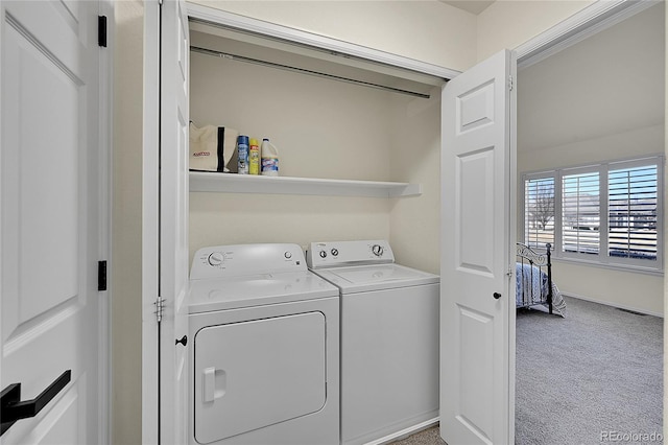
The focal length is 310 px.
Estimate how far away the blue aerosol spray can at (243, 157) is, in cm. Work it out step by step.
Endpoints: (243, 135), (243, 174)
Physical size ~ 25.8 cm
Size in pixels = 174 - 135 = 39 px
Depth = focal length * physical size / size in pixels = 310 * 25.8 / 39 = 205.1 cm
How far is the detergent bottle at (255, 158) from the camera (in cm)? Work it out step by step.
Endpoints: (254, 138), (254, 174)
Physical size ~ 24.7 cm
Size in pixels = 174 - 138 = 36 px
Depth = focal length * physical size / size in pixels = 310 * 24.7 / 36 = 212.7 cm
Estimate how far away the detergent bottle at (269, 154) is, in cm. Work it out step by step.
Endpoints: (268, 138), (268, 175)
Physical size ~ 25.6 cm
Size in pixels = 175 - 138 = 37 px
Depth = focal length * physical size / size in pixels = 310 * 25.6 / 37 = 214.5 cm
